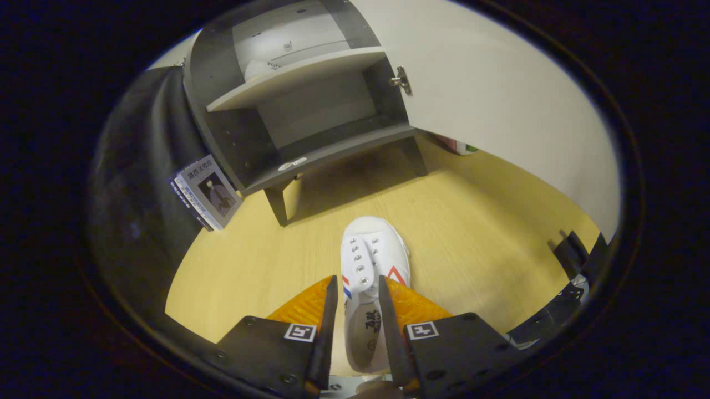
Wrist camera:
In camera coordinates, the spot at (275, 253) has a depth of 324 millimetres.
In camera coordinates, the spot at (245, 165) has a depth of 297 millimetres.
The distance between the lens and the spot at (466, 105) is 139 millimetres.
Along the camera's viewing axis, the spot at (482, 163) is 380 millimetres out.
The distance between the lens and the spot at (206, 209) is 412 millimetres.
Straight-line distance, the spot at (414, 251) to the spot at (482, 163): 339 millimetres.
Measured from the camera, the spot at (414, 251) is 245 millimetres away.
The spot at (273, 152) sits 502 millimetres from the camera.
